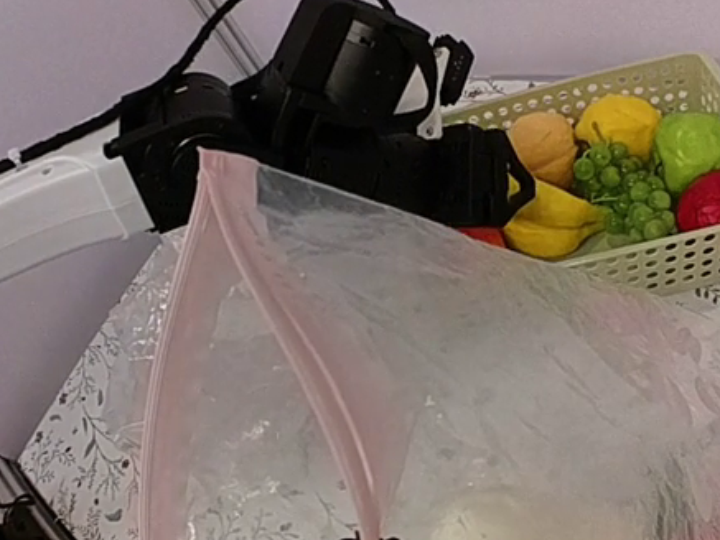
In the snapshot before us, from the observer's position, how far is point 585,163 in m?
0.442

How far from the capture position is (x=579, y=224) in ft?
1.411

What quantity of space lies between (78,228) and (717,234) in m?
0.403

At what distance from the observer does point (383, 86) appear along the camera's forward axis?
27.9 cm

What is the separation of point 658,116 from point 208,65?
68.5 cm

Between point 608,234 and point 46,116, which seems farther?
point 46,116

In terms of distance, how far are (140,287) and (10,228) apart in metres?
0.490

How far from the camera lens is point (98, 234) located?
0.274m

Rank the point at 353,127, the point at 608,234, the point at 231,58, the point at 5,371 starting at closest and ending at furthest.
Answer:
1. the point at 353,127
2. the point at 608,234
3. the point at 5,371
4. the point at 231,58

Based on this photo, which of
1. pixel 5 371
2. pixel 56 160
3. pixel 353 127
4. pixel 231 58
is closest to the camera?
pixel 56 160

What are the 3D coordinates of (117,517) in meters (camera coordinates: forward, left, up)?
(0.508, 0.252, -0.257)

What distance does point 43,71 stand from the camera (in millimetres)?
637

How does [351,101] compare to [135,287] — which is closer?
[351,101]

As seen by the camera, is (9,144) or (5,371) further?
(5,371)

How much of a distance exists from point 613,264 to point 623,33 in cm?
32.5

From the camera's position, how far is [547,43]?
59.5 centimetres

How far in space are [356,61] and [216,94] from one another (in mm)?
74

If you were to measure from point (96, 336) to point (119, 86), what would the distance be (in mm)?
359

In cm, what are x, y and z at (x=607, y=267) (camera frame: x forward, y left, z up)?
(36.1, -17.0, 0.2)

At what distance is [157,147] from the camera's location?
0.829 ft

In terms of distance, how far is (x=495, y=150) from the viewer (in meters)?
0.357

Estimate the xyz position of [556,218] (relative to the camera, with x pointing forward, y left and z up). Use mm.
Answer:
(428, -156, 41)

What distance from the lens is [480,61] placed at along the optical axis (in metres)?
0.674
